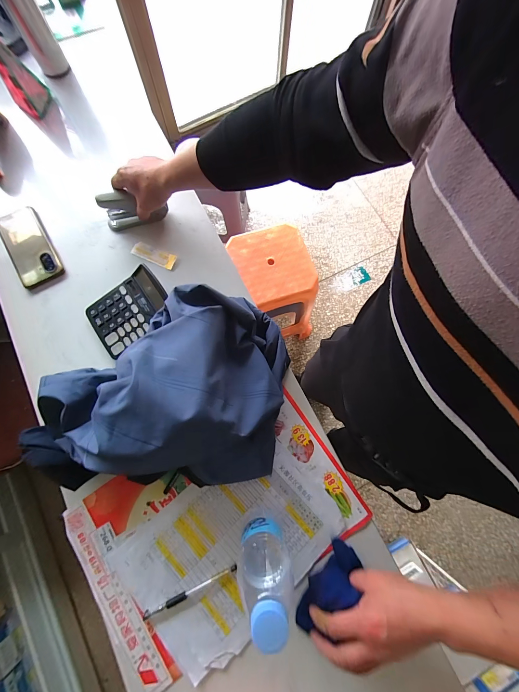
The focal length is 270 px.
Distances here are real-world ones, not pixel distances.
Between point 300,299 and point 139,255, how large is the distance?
1.901 ft

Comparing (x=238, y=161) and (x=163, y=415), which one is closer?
(x=163, y=415)

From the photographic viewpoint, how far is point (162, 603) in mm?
387

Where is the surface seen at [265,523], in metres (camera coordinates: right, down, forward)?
(0.008, 0.237, 0.353)

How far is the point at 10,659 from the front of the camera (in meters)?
0.909

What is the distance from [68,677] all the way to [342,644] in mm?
1269

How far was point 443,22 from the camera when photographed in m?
0.156

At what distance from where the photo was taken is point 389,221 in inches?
60.44

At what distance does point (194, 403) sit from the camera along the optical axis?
315mm

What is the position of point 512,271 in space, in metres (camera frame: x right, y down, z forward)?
(0.138, -0.041, 0.150)

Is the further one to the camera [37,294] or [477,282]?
[37,294]

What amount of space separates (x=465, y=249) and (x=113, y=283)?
0.538 meters

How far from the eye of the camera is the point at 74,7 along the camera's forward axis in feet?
2.103

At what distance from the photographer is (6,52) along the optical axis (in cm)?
51.3

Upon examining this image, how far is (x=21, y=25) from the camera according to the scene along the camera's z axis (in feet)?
1.790

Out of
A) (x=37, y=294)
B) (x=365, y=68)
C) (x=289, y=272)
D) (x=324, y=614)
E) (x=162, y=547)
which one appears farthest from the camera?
(x=289, y=272)

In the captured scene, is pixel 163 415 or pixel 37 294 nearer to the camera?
pixel 163 415

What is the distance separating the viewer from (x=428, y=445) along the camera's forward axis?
31.8 cm

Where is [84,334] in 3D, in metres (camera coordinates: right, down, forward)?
(-0.319, -0.021, 0.482)

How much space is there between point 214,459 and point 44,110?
84.1 cm

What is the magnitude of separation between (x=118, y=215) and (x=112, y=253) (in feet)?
0.236

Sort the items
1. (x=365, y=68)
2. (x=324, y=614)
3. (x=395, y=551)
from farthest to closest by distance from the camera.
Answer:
(x=395, y=551) → (x=324, y=614) → (x=365, y=68)

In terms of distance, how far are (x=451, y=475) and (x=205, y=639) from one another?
1.346 feet
